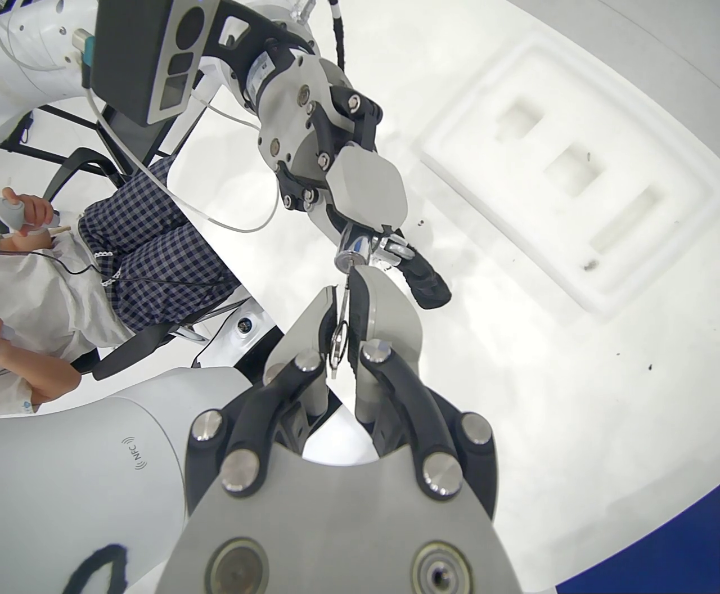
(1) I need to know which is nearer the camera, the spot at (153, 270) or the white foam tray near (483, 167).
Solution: the white foam tray near (483, 167)
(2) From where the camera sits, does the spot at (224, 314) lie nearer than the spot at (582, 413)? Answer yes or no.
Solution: no
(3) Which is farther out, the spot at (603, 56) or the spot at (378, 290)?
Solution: the spot at (603, 56)
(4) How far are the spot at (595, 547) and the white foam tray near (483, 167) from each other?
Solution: 55.7 cm
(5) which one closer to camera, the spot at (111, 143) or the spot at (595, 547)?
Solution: the spot at (595, 547)
